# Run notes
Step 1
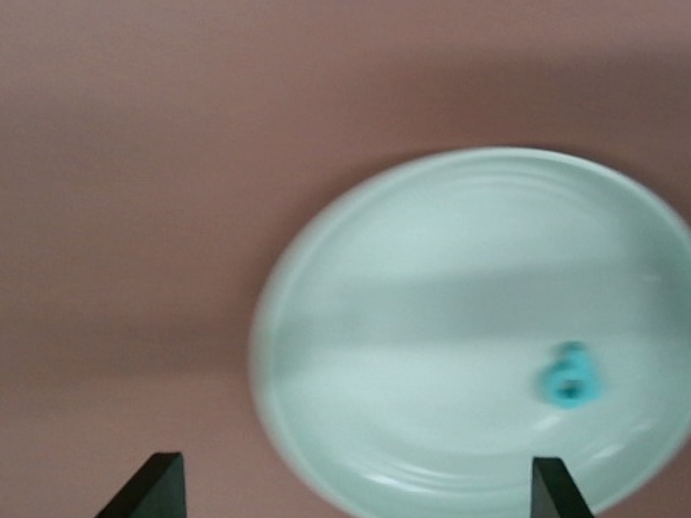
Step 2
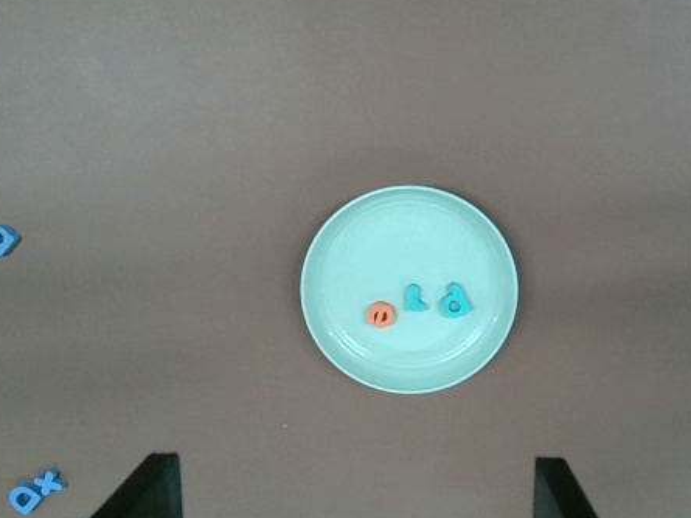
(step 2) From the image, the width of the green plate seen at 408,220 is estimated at 200 mm.
